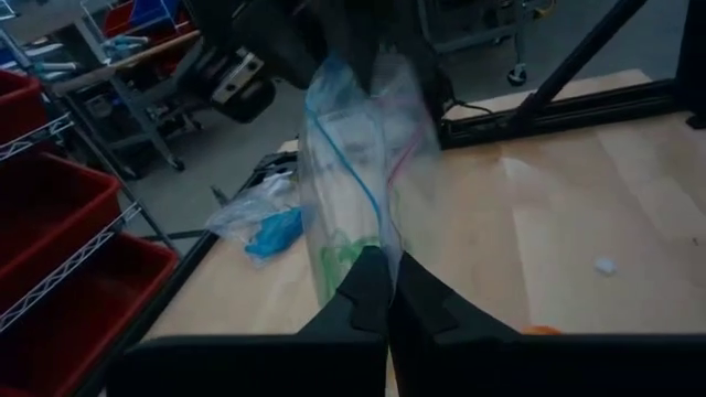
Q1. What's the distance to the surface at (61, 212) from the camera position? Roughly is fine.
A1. Roughly 1106 millimetres

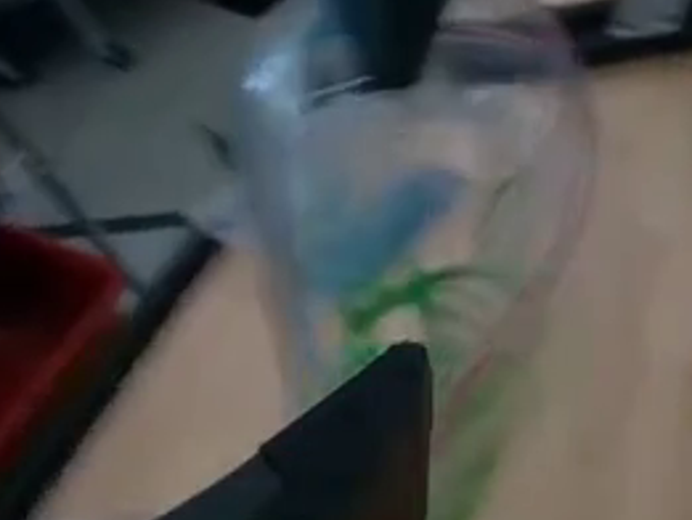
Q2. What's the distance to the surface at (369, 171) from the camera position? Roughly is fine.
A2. Roughly 177 millimetres

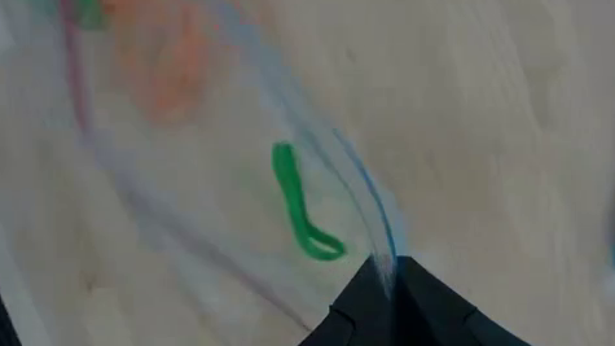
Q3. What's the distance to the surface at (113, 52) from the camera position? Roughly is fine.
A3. Roughly 376 millimetres

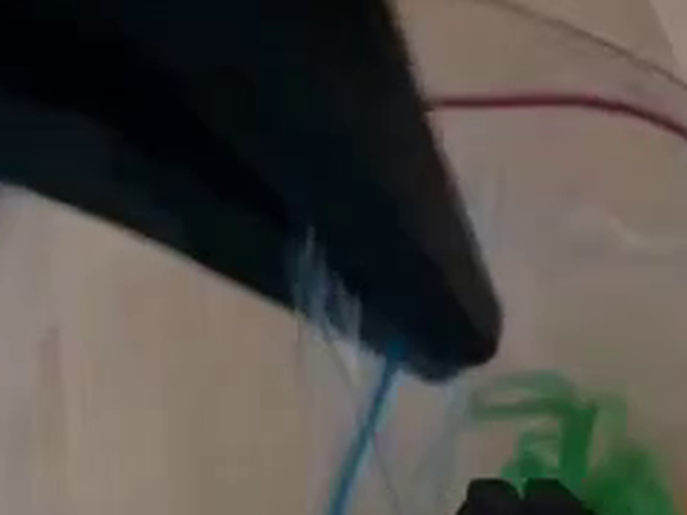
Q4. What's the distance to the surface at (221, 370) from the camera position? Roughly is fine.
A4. Roughly 347 millimetres

